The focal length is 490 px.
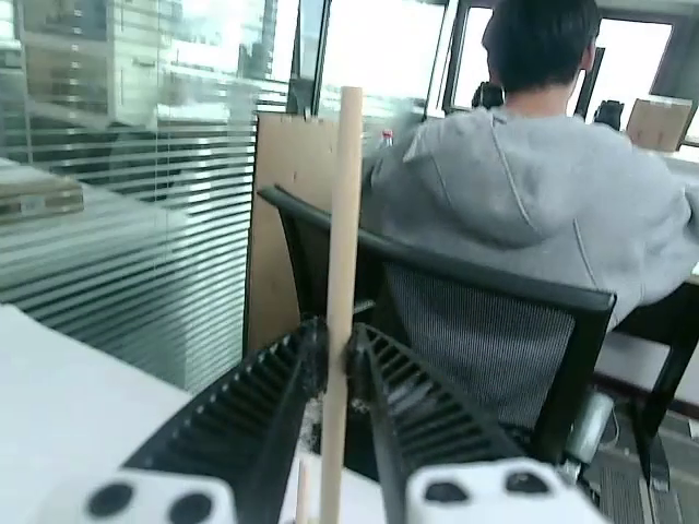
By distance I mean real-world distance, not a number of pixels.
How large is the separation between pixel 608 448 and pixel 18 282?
5.516 feet

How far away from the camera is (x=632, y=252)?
660 millimetres

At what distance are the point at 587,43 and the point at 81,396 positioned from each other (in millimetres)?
769

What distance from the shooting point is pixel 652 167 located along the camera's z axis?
2.181 ft

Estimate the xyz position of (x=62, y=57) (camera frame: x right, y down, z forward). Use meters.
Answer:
(-0.406, -0.281, 0.675)

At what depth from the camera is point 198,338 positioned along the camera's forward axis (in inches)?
41.78

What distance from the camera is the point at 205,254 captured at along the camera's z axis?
1.012 metres

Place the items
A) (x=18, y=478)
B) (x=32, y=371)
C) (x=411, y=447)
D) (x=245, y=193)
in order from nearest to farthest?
(x=411, y=447) → (x=18, y=478) → (x=32, y=371) → (x=245, y=193)

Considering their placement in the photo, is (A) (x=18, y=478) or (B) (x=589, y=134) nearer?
(A) (x=18, y=478)

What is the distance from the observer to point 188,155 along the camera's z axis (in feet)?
2.980

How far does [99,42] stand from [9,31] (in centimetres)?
12.2

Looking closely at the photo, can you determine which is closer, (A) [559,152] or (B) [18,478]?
(B) [18,478]

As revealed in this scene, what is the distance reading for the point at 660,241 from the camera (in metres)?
0.671

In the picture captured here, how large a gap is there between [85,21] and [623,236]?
0.795 meters

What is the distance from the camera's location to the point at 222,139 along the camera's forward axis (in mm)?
967

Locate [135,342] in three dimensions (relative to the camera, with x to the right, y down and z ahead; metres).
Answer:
(-0.416, 0.149, 0.921)

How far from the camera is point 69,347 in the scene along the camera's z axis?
54.3cm
